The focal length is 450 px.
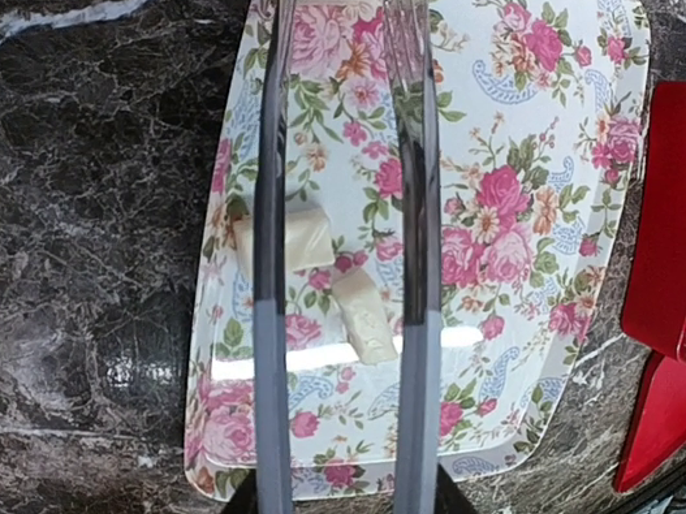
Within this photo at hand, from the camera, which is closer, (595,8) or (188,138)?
(188,138)

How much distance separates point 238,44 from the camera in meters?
0.149

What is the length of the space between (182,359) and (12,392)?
0.274ft

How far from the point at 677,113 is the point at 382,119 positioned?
19.8 cm

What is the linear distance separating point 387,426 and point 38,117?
0.211 m

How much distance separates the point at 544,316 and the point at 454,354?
0.063m

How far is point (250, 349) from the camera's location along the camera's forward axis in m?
0.182

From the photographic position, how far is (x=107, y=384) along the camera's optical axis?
0.168m

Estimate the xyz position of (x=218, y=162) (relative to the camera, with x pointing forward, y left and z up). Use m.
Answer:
(0.143, 0.042, 0.032)

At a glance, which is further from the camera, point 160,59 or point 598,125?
point 598,125

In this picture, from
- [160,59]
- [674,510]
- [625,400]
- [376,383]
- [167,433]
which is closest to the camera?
[160,59]

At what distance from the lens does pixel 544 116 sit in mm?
199

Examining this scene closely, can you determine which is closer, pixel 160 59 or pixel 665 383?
pixel 160 59

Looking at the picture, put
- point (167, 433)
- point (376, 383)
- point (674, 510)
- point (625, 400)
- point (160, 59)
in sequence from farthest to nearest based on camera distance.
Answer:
1. point (674, 510)
2. point (625, 400)
3. point (376, 383)
4. point (167, 433)
5. point (160, 59)

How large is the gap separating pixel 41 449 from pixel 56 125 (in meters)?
0.147

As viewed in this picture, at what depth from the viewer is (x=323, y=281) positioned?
0.183 meters

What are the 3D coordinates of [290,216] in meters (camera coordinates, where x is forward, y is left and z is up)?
(0.162, 0.019, 0.015)

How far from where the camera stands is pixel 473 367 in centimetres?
22.6

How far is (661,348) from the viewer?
24.0cm

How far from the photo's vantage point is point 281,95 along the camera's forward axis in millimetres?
81

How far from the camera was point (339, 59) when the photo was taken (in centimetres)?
16.0

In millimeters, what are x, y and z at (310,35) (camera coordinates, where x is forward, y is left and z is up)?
(153, 12, 83)
